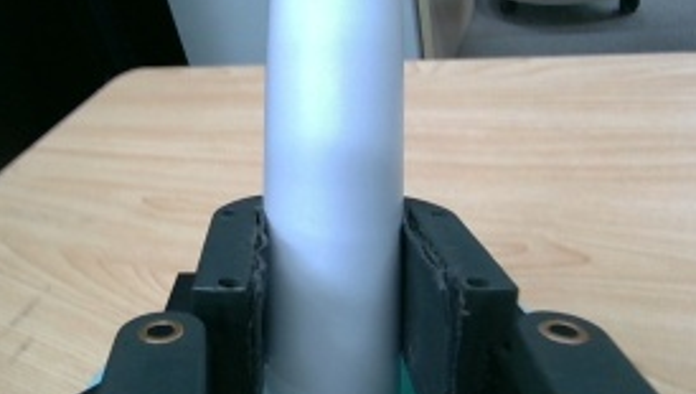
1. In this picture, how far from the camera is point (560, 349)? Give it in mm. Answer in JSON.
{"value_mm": 69}
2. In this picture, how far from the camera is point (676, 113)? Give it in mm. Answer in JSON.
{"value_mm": 320}
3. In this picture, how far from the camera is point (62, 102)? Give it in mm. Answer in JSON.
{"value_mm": 1142}
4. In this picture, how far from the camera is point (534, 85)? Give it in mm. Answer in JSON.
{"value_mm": 368}
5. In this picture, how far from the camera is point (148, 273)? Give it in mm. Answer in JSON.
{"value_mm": 286}
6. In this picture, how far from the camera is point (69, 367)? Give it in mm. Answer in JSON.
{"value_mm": 244}
